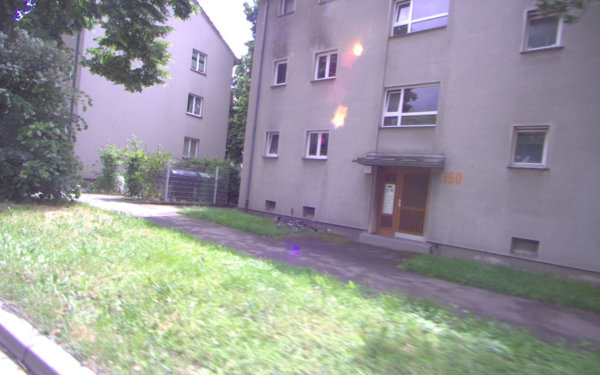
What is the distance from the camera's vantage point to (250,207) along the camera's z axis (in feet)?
44.3

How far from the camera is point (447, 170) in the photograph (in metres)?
8.93

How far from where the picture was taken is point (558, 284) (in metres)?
6.42

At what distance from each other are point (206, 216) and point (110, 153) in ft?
23.7

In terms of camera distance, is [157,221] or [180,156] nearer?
[157,221]

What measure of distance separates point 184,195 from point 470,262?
11199 millimetres

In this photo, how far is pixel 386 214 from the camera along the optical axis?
412 inches

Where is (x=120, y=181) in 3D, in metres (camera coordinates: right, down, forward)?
(-8.53, -0.29, 15.57)

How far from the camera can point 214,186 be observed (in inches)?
608

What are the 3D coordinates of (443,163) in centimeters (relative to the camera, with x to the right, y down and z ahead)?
(394, -63, 889)

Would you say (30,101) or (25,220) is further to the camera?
(30,101)

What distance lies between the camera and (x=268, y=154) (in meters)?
13.3

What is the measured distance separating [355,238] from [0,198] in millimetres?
9625

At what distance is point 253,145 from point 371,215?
5.84m

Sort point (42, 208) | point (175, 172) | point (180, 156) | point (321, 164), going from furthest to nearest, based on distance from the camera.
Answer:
point (180, 156), point (175, 172), point (321, 164), point (42, 208)

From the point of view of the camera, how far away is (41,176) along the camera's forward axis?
7.85 meters

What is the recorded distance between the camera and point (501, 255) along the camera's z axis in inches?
320

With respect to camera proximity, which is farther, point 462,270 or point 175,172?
point 175,172

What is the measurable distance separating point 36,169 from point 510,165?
11677 millimetres

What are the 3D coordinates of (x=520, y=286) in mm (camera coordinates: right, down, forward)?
(4072, 1755, 5933)

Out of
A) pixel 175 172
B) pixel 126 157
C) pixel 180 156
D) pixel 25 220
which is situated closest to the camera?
pixel 25 220

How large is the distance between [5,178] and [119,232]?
4.27 meters

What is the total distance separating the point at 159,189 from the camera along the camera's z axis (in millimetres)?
13415
